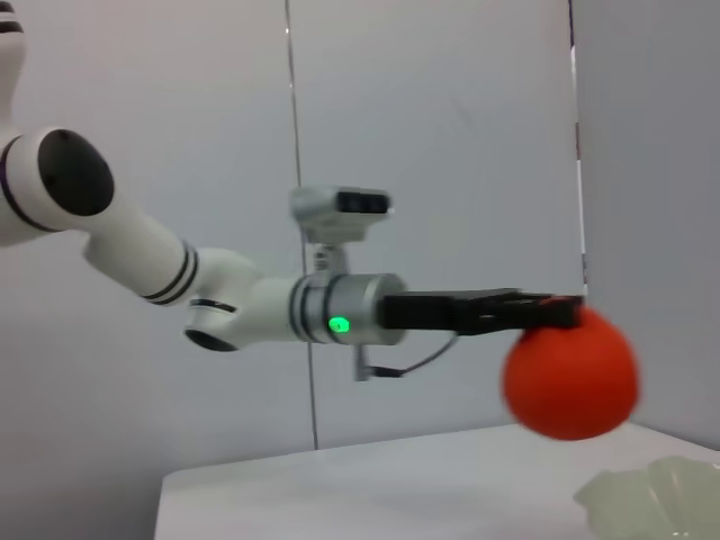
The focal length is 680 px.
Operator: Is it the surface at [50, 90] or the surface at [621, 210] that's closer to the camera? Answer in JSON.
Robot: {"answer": "surface at [50, 90]"}
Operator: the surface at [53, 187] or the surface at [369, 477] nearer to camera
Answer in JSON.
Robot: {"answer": "surface at [53, 187]"}
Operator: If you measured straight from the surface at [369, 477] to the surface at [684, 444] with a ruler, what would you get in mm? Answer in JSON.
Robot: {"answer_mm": 374}
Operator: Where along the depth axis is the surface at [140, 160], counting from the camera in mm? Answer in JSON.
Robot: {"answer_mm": 808}
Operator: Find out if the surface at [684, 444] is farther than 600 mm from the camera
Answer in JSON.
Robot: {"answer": true}
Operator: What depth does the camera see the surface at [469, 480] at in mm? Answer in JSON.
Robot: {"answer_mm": 717}
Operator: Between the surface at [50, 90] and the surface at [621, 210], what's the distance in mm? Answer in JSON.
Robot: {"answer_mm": 714}
